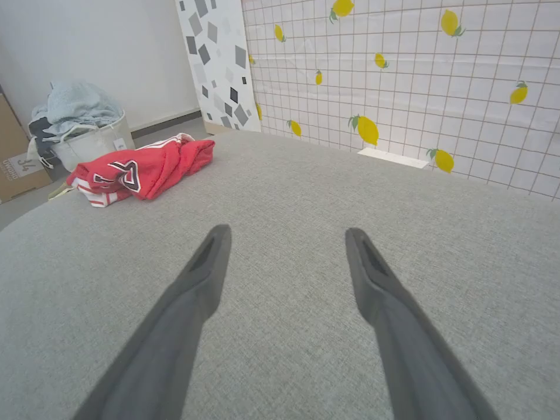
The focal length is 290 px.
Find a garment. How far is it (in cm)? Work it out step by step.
Pixel: (140, 171)
Opposite edges: (79, 190), (212, 153)
Size in the image = √((212 − 79)² + (190 − 153)²) = 138 px
Physical size ≈ 19.4 cm
Distance = focal length × physical size / size in the image = 290 × 19.4 / 138 = 40.8 cm
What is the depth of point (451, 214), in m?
0.287
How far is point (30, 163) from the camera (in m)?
1.413
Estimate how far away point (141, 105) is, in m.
1.886
